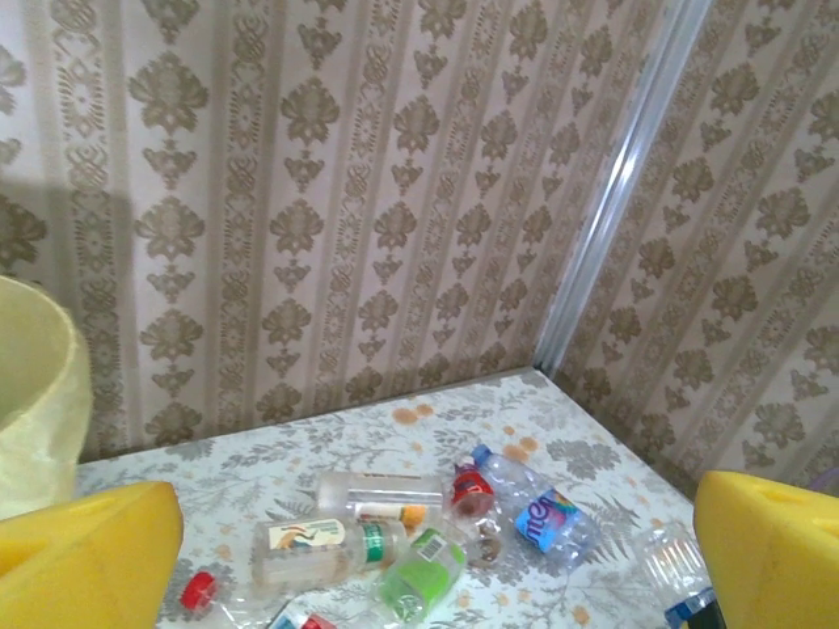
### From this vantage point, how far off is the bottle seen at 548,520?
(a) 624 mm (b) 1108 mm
(a) 624 mm

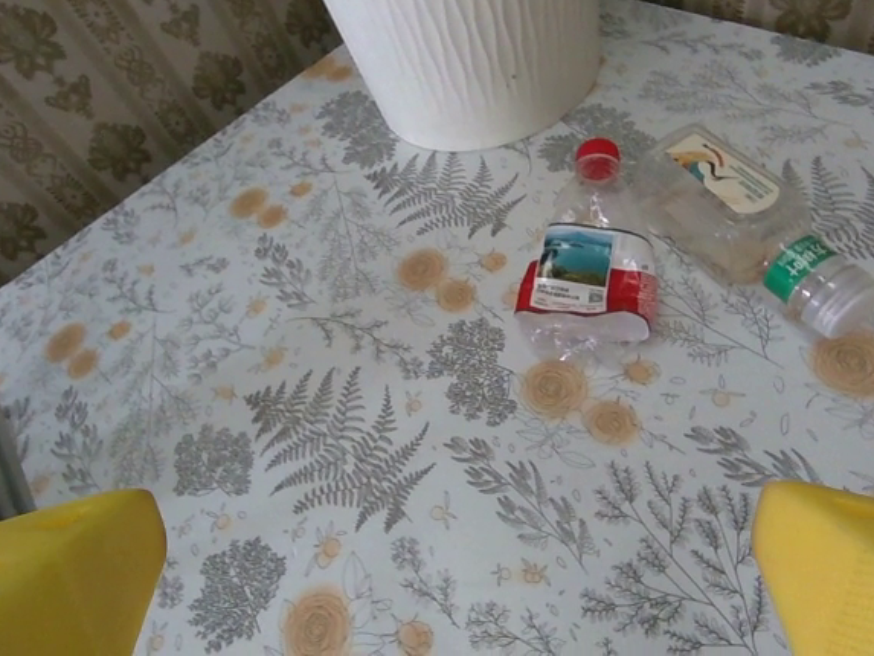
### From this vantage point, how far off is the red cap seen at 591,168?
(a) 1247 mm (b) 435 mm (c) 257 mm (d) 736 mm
(b) 435 mm

